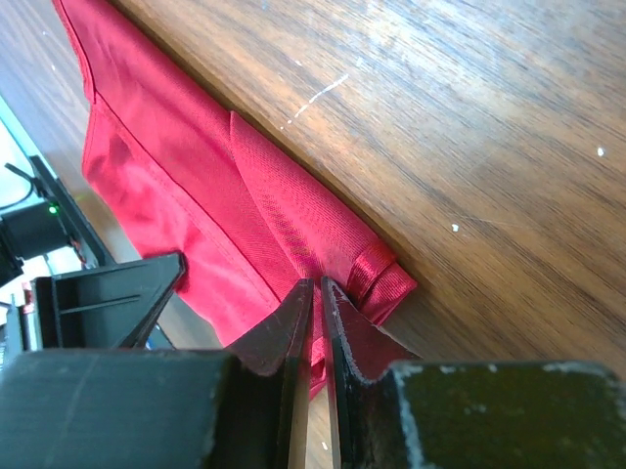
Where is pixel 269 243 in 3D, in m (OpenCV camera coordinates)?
(-0.023, 0.001, 0.170)

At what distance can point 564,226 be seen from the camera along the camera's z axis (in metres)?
0.09

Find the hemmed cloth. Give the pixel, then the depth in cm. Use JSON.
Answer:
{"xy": [245, 205], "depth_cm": 17.1}

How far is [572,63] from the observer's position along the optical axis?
0.07 meters

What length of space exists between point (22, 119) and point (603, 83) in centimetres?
64.1

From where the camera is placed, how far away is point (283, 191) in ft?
0.45

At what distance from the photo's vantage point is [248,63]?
0.452 feet

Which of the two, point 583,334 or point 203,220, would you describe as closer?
point 583,334

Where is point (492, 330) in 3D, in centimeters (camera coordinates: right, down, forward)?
(4.9, 2.6, 10.9)

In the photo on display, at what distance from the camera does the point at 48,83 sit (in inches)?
13.44

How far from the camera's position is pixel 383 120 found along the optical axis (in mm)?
107

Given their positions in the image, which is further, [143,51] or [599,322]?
[143,51]

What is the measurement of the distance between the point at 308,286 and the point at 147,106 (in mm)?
134

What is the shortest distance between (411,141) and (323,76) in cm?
3.5

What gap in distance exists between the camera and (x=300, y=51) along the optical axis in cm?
11.8

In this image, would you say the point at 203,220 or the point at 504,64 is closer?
the point at 504,64

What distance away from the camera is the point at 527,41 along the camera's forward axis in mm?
76

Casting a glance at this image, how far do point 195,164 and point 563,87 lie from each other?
0.15 meters
